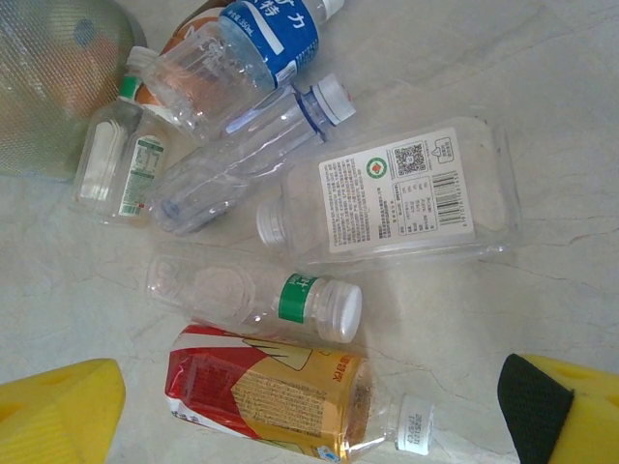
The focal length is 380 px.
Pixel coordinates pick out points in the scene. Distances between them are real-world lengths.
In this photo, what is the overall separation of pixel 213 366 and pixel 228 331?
26 millimetres

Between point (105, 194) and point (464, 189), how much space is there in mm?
307

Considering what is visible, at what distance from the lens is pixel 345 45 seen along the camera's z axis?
0.300 metres

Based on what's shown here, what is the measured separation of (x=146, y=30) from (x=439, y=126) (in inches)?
13.63

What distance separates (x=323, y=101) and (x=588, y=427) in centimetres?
23.3

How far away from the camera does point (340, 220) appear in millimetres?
239

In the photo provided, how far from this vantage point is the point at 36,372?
44.1 centimetres

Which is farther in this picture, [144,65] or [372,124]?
[144,65]

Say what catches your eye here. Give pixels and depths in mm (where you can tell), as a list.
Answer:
- blue neck ring [313,111]
- small green-and-white-labelled bottle [121,169]: 348 mm
- white printed label [397,198]: 224 mm
- green neck band [297,298]
- red-and-yellow-labelled bottle [271,401]: 234 mm
- blue-labelled bottle [242,48]: 258 mm

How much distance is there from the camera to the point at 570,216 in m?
0.229

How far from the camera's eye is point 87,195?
1.142ft

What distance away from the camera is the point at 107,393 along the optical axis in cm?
8.7

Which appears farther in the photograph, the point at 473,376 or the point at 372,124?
the point at 372,124

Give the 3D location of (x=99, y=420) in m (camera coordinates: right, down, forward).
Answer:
(-0.046, 0.042, 0.084)

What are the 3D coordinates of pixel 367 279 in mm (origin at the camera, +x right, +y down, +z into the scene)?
(46, 34, 280)

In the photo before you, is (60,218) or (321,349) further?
(60,218)

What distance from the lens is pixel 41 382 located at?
0.077 m

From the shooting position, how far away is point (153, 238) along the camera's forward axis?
1.230 feet
